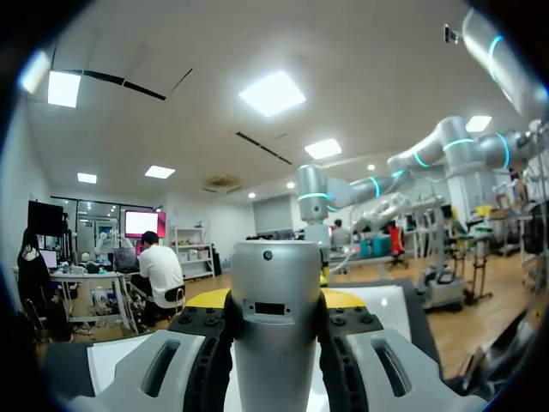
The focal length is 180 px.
Q1. Which one is deeper in the image, the probe at pixel (x=276, y=326) or pixel (x=206, y=195)?
A1. pixel (x=206, y=195)

Q2. How far is the probe at pixel (x=276, y=326) from pixel (x=262, y=134) in m? Leave out the unit.
A2. 2.92

Q3. How much farther away does pixel (x=365, y=79) sit than pixel (x=307, y=221) in m? Leave out the unit.
A3. 0.91

